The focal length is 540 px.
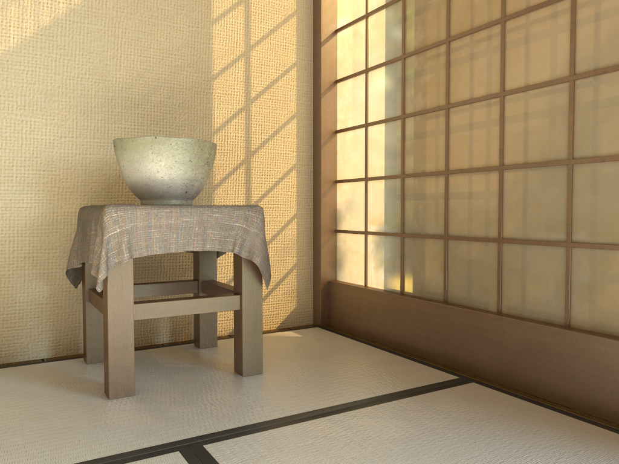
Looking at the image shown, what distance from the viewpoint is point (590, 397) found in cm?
153

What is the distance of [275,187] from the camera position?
262 centimetres

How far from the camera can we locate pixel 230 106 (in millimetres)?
2483

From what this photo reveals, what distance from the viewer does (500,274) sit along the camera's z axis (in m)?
1.84

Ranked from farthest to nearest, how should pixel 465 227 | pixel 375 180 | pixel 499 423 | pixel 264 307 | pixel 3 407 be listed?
pixel 264 307 > pixel 375 180 > pixel 465 227 > pixel 3 407 > pixel 499 423

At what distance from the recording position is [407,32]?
7.31ft

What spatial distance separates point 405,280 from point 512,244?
1.86 feet

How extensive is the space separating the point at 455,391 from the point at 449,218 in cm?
66

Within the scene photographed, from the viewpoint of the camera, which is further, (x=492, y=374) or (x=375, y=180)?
(x=375, y=180)

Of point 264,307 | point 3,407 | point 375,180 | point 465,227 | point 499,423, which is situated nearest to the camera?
point 499,423

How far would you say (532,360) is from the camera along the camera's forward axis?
1.69 meters

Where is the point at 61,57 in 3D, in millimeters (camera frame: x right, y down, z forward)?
(-977, -688, 2116)

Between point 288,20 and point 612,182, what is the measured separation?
172cm

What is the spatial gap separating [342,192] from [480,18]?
3.44ft

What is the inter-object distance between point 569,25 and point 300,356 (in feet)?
4.81

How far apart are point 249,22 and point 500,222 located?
1.50 metres

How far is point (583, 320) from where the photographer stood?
1.59 m

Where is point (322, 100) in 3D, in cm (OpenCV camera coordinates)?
(6, -65, 265)

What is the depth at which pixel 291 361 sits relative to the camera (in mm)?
2040

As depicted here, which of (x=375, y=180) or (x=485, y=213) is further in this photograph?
(x=375, y=180)

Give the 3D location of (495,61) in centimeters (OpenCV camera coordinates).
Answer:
(64, -59, 185)

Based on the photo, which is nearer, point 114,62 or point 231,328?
point 114,62

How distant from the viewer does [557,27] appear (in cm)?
165
